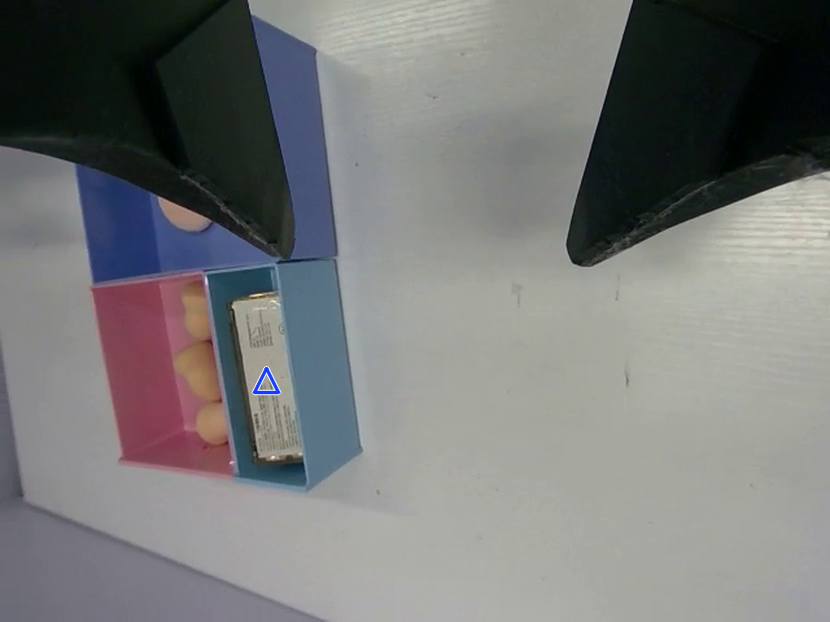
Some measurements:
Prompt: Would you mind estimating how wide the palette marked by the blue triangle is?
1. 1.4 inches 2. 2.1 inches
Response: 1.

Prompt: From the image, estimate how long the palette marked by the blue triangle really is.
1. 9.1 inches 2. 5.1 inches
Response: 2.

